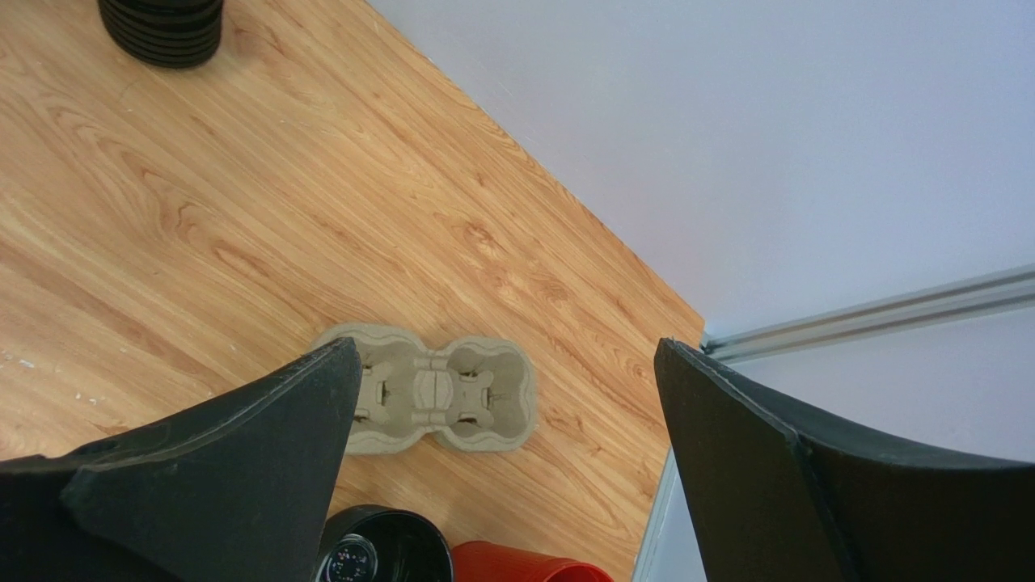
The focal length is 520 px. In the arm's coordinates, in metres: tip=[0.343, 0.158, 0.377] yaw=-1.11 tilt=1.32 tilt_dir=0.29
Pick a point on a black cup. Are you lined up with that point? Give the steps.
Black cup: pixel (382, 544)
Where the gripper would land if it went straight down: (277, 446)
Gap right in the image ≈ 0.073 m
Gap up in the image ≈ -0.072 m
Image right, in the arm's axes = (cos(yaw), sin(yaw)) = (cos(-1.11), sin(-1.11)) = (0.445, -0.896)
Image up, in the arm's axes = (-sin(yaw), cos(yaw)) = (0.896, 0.445)
Move = gap right * image right + gap up * image up = 0.073 * (0.445, -0.896) + (-0.072) * (0.896, 0.445) = (-0.032, -0.097) m
Target = tip + move = (0.343, 0.158) + (-0.032, -0.097) = (0.311, 0.061) m
Length of the move = sqrt((-0.032)^2 + (-0.097)^2) = 0.102 m
Lined up (within 0.02 m)? 0.102 >= 0.02, so no
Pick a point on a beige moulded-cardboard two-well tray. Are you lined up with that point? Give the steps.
Beige moulded-cardboard two-well tray: pixel (458, 402)
Where the gripper would land if it went straight down: (277, 446)
Gap right in the image ≈ 0.154 m
Gap up in the image ≈ 0.047 m
Image right, in the arm's axes = (cos(yaw), sin(yaw)) = (cos(-1.11), sin(-1.11)) = (0.445, -0.896)
Image up, in the arm's axes = (-sin(yaw), cos(yaw)) = (0.896, 0.445)
Move = gap right * image right + gap up * image up = 0.154 * (0.445, -0.896) + 0.047 * (0.896, 0.445) = (0.111, -0.117) m
Target = tip + move = (0.343, 0.158) + (0.111, -0.117) = (0.454, 0.041) m
Length of the move = sqrt(0.111^2 + (-0.117)^2) = 0.161 m
Lined up (within 0.02 m)? 0.161 >= 0.02, so no
